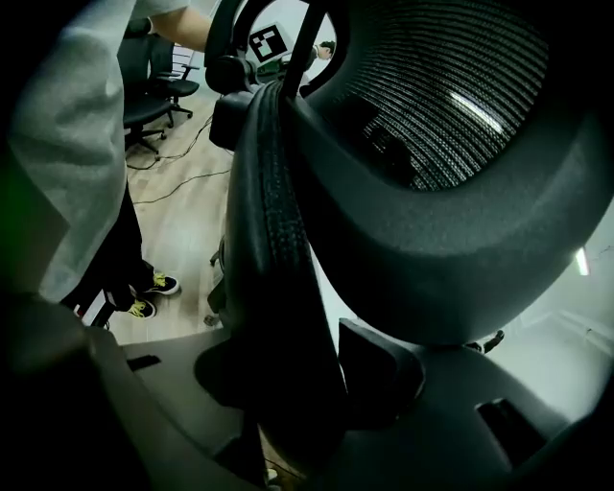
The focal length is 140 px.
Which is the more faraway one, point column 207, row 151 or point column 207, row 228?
point column 207, row 151

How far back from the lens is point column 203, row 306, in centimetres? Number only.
75.7

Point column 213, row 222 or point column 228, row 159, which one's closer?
point column 213, row 222

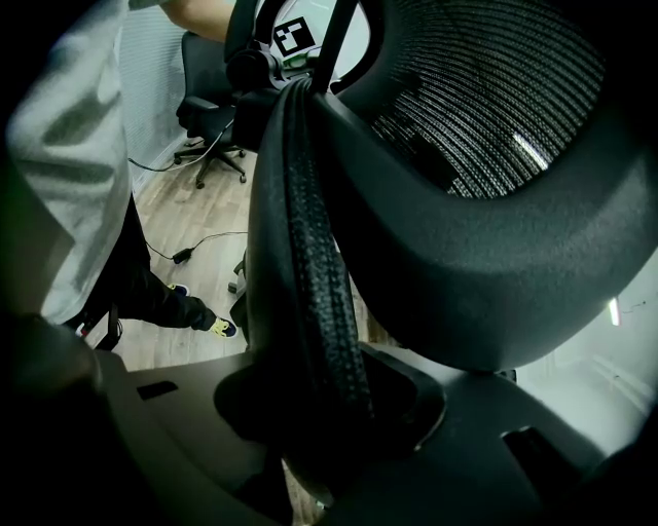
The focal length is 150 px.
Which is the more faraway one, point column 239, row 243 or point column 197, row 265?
point column 239, row 243

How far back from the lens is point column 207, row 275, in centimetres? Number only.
81.8

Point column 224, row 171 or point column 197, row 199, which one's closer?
point column 197, row 199

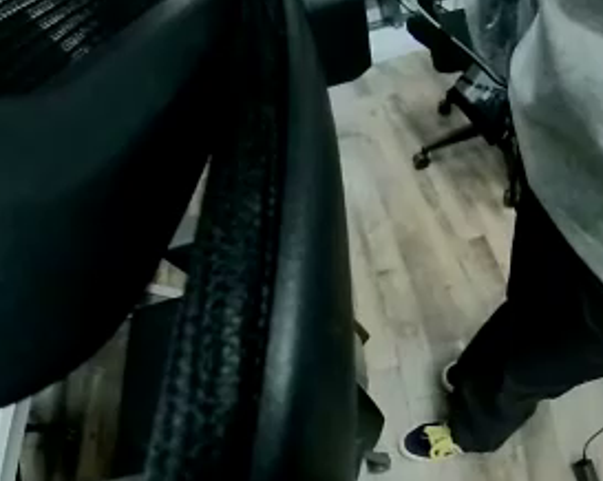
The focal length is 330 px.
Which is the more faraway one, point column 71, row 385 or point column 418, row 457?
point column 71, row 385

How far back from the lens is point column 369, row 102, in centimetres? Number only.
183.1

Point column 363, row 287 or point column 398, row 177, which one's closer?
point column 363, row 287

